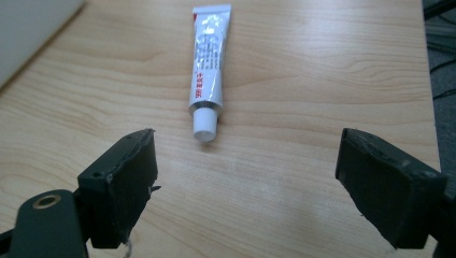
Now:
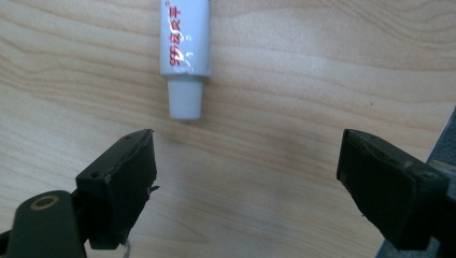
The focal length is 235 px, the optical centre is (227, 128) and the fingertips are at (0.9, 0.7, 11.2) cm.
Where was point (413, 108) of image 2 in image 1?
[396, 128]
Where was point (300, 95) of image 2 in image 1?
[294, 126]
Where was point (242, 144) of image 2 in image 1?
[252, 166]
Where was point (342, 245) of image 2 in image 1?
out of view
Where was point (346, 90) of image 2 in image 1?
[331, 120]
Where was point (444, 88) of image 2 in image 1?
[414, 112]
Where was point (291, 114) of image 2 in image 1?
[290, 140]
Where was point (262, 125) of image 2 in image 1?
[267, 149]
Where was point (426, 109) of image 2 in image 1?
[408, 128]
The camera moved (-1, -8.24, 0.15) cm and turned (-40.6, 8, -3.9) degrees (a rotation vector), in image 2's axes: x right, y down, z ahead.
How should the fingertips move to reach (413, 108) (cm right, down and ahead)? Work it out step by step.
In image 1: (396, 128)
Lens distortion: small
With the camera's turn undone = (396, 128) rotated by (40.6, -8, 3.9) degrees = (393, -48)
Disparity in y = -48 - 108 = -156 px
Pixels from centre = -48 - 128 = -176 px
Depth = (focal length * move down - pixels from centre * move ahead) / disparity = (235 * (-8.24) - (-176) * 0.15) / (-156) = (-1936.4 - (-26.4)) / (-156) = -1910 / (-156) = 12.2 cm
Right of the camera ~ 9.8 cm
Down from the camera ~ -1.1 cm
From the fingertips = (right, down, depth) - fingertips = (9.8, -1.1, 12.2) - (0.9, 0.7, 11.2) = (8.9, -1.8, 1.0) cm
Is that point where the fingertips would close? no
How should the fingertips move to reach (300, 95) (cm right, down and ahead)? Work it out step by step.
In image 1: (294, 126)
Lens distortion: small
With the camera's turn undone = (294, 126) rotated by (40.6, -8, 3.9) degrees = (280, -67)
Disparity in y = -67 - 95 = -162 px
Pixels from centre = -67 - 128 = -195 px
Depth = (focal length * move down - pixels from centre * move ahead) / disparity = (235 * (-8.24) - (-195) * 0.15) / (-162) = (-1936.4 - (-29.25)) / (-162) = -1907.15 / (-162) = 11.8 cm
Right of the camera = (x - centre x) * depth / focal length = (300 - 227) * 11.8 / 235 = 3.7 cm
Down from the camera = (y - centre y) * depth / focal length = (95 - 128) * 11.8 / 235 = -1.7 cm
From the fingertips = (right, down, depth) - fingertips = (3.7, -1.7, 11.8) - (0.9, 0.7, 11.2) = (2.8, -2.4, 0.6) cm
Is that point where the fingertips would close? no
